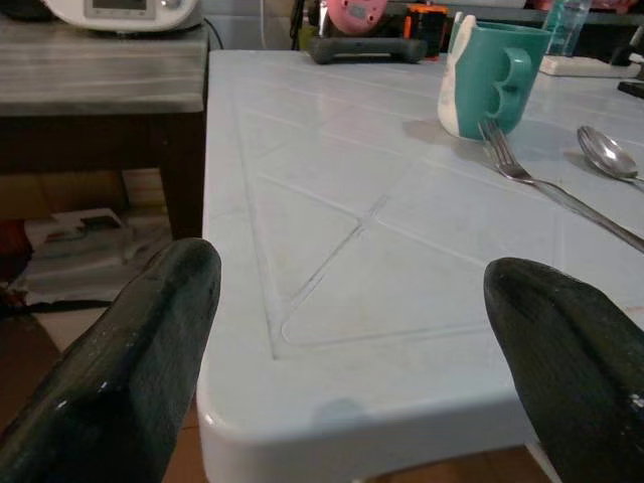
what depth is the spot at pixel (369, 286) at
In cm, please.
The spot at pixel (369, 286) sits about 19.9 cm away.
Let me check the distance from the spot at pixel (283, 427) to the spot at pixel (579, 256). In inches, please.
Roughly 7.6 in.
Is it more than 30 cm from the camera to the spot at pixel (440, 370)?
nope
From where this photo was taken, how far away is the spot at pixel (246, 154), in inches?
Depth: 13.0 in.
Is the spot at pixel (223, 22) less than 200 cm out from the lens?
yep
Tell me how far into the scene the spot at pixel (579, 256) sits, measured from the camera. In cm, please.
23.1 cm.
